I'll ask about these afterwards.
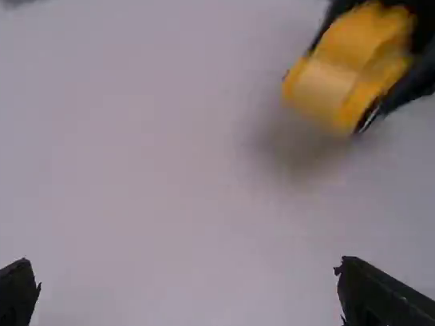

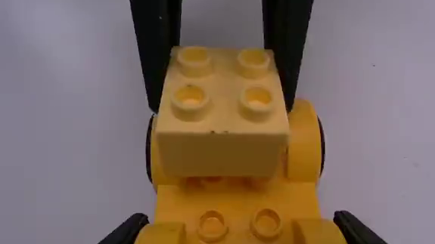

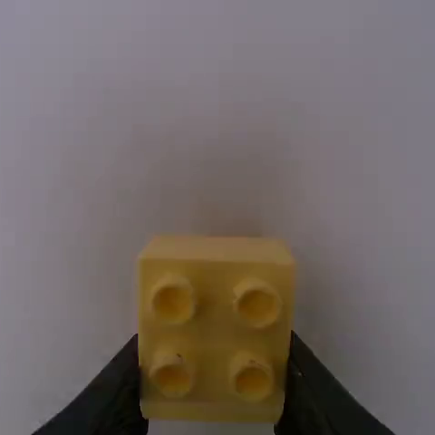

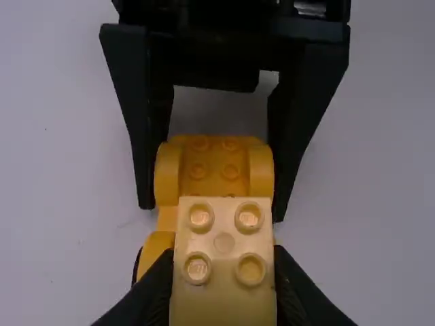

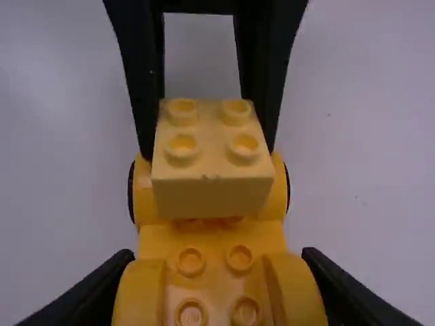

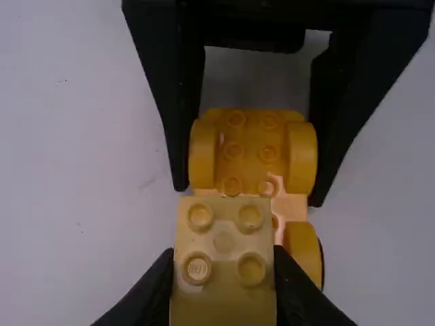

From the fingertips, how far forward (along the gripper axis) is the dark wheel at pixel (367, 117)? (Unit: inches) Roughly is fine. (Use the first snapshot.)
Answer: 5 inches
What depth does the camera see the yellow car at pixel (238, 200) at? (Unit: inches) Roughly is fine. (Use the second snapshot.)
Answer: 4 inches
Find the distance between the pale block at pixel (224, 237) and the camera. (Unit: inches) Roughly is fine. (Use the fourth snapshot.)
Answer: 3 inches
